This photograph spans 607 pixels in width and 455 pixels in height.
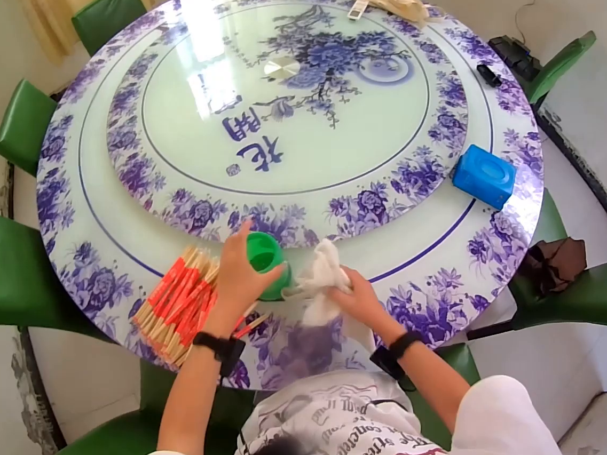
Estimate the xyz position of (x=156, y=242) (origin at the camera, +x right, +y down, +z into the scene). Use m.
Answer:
(-0.345, 0.038, 0.718)

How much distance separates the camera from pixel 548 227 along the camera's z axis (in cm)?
100.6

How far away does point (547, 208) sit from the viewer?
103.9 centimetres

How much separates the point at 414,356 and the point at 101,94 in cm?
118.3

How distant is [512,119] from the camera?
2.814ft

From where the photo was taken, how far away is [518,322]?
1.00 meters

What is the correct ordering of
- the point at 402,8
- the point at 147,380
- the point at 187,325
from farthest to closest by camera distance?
the point at 402,8
the point at 147,380
the point at 187,325

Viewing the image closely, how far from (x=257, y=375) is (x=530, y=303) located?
0.95 meters

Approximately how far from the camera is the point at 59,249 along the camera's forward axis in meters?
0.70

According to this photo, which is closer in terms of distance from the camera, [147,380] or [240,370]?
[240,370]

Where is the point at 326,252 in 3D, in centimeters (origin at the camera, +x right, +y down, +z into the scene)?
(3.9, 4.2, 55.9)

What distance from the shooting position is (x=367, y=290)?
55.7 cm

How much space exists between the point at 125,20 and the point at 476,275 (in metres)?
1.73

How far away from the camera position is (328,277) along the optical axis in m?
0.54

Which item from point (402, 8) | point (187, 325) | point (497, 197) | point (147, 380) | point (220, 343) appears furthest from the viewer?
point (402, 8)

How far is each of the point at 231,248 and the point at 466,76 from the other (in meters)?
0.94

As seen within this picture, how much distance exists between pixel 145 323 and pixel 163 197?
30.2 cm

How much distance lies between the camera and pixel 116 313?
65.7 centimetres

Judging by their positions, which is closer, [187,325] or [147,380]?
[187,325]

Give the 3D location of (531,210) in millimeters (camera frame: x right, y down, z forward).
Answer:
(621, -41, 739)

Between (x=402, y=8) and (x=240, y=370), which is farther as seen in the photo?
(x=402, y=8)

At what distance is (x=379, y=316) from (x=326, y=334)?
0.547 feet

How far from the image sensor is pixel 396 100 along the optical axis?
85.4 centimetres
